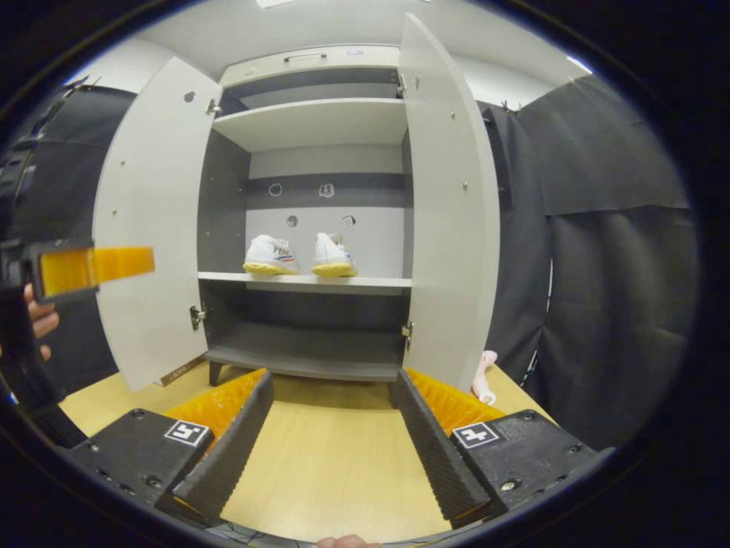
200 mm — is the shelf at (377, 283) closer than that to the camera? Write 1 for yes and 0 for no. 0
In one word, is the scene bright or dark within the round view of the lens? Bright
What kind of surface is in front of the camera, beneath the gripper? It is a light, wood-coloured flat surface.
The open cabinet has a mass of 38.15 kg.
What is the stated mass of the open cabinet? 38.15 kg
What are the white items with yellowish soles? They are a pair of shoes.
